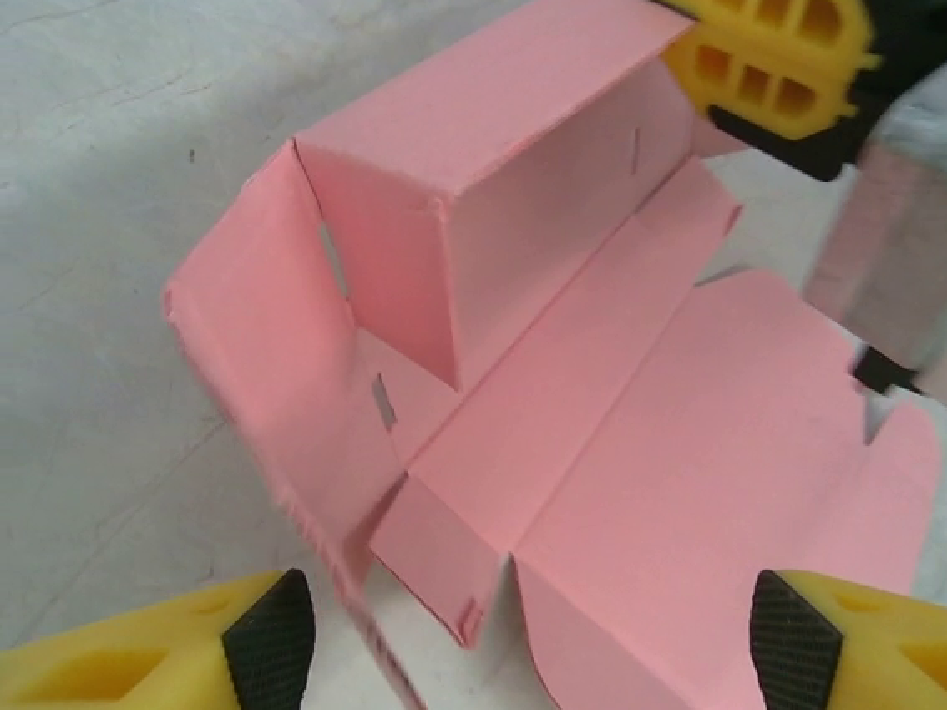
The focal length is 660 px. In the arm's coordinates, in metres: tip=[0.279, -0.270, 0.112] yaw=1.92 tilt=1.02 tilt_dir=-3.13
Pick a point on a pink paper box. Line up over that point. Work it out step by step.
Pink paper box: at (670, 440)
Going straight down, the gripper lands at: (358, 644)
Gap right in the picture ≈ 0.107 m
Gap up in the picture ≈ 0.072 m
Picture right, in the arm's axes = (cos(yaw), sin(yaw)) = (cos(1.92), sin(1.92)) = (-0.342, 0.940)
Picture up, in the arm's axes = (-sin(yaw), cos(yaw)) = (-0.940, -0.342)
Move = gap right × picture right + gap up × picture up = 0.107 × (-0.342, 0.940) + 0.072 × (-0.940, -0.342) = (-0.104, 0.076) m
Goal = tip + move = (0.279, -0.270) + (-0.104, 0.076) = (0.175, -0.194) m
Distance to move = √((-0.104)² + 0.076²) = 0.129 m
Lined up before moving (within 0.02 m)? 0.129 ≥ 0.02, so no
